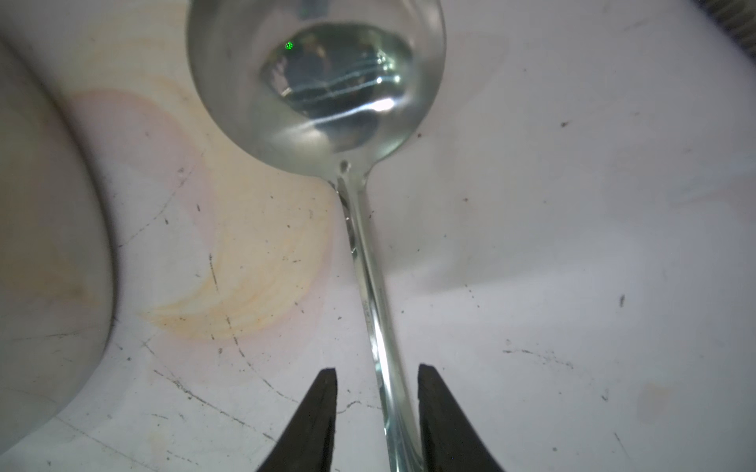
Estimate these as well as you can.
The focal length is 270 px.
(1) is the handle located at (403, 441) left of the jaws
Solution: no
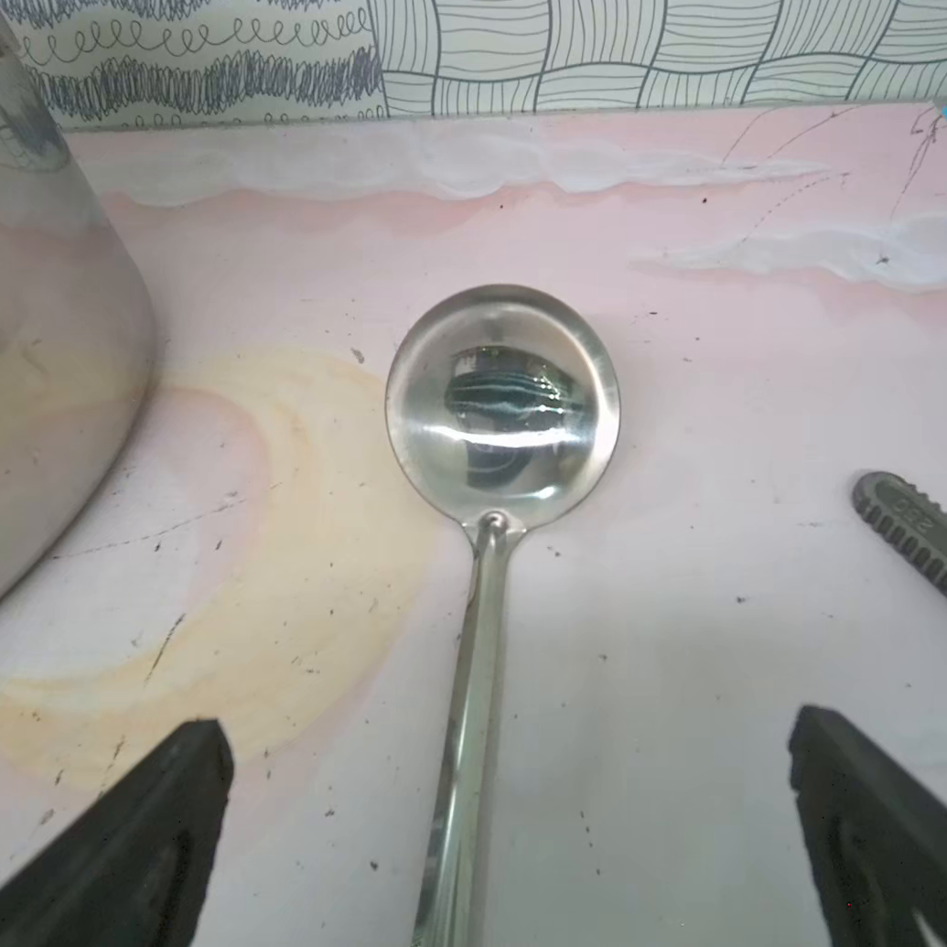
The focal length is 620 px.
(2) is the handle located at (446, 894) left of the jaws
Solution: yes
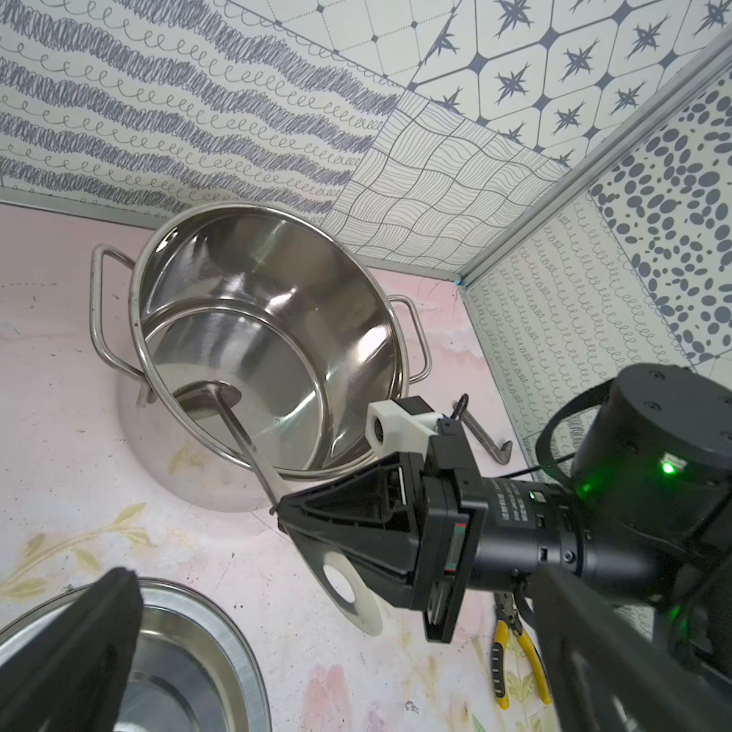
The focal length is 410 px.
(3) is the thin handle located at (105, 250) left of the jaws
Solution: yes
